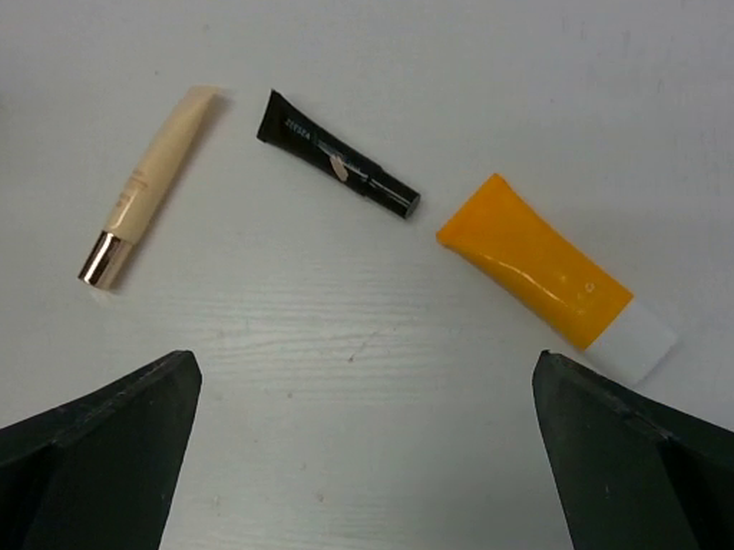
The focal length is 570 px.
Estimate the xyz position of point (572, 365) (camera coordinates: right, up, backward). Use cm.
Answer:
(4.6, -2.0, -12.5)

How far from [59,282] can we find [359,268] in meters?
0.17

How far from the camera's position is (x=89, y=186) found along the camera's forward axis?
12.51 inches

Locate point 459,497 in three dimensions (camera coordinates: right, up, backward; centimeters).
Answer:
(4.3, -10.4, -26.2)

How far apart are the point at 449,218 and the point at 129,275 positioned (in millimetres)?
173

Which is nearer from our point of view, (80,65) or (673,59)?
(673,59)

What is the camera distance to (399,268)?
28.7 centimetres

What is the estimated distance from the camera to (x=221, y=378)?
0.29m

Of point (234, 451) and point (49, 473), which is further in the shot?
point (234, 451)

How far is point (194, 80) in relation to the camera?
1.061ft

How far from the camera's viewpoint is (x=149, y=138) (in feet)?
1.05

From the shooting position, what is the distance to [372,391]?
0.907 ft

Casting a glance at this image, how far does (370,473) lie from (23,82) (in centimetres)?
30.5

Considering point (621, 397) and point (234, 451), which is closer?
point (621, 397)

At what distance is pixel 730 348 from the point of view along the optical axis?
10.26 inches

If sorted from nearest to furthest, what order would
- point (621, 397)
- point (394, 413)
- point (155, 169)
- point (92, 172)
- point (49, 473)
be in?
point (49, 473) < point (621, 397) < point (394, 413) < point (155, 169) < point (92, 172)

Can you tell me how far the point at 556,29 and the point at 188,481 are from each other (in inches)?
11.96

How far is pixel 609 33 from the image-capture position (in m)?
0.30

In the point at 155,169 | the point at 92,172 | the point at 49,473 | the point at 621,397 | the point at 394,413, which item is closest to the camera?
the point at 49,473

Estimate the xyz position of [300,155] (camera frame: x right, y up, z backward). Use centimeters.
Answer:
(-3.5, 6.3, -29.9)

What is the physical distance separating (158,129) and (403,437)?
0.22 metres

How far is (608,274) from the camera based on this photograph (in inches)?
10.12

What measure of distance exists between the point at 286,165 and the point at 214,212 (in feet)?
0.15
